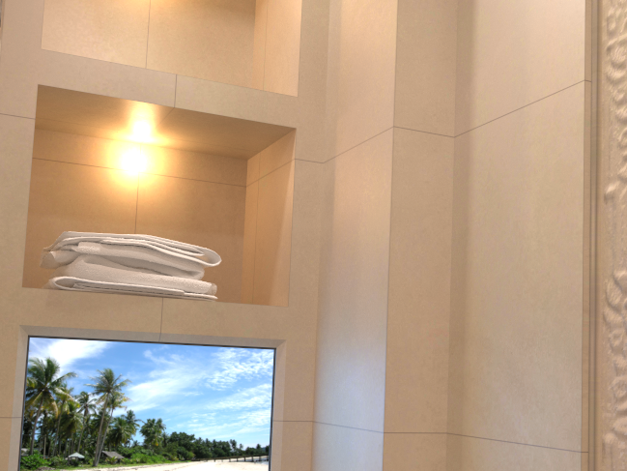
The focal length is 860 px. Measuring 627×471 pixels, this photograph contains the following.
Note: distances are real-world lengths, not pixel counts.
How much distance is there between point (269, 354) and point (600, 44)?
1.04 meters

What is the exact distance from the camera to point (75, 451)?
1858 mm

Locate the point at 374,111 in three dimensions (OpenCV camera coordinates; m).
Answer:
(0.14, -0.27, 1.92)

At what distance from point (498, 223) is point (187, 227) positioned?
1.00 meters

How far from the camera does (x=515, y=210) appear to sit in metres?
1.64

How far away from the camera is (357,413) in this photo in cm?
184

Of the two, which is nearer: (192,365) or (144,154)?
(192,365)

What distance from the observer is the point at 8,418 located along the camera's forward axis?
1799 millimetres

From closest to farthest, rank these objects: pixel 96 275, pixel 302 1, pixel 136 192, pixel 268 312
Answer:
1. pixel 96 275
2. pixel 268 312
3. pixel 302 1
4. pixel 136 192

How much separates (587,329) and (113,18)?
5.18ft

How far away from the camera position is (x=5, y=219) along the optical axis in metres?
1.85

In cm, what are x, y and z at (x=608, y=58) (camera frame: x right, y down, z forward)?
(51, -31, 148)

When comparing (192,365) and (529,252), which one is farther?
(192,365)

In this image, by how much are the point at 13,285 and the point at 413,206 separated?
0.86 m

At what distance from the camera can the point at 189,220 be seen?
94.4 inches

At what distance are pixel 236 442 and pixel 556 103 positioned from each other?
105 centimetres

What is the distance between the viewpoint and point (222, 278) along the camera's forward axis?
2.41m

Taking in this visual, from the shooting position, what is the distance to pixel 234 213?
245 centimetres

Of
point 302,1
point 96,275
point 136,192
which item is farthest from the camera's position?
point 136,192

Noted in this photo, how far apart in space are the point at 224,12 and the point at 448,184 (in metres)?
1.01

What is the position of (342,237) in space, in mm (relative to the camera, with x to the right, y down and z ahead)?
(68, 5, 2007)

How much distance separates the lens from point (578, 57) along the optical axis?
1.52m

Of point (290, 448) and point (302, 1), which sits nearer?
point (290, 448)
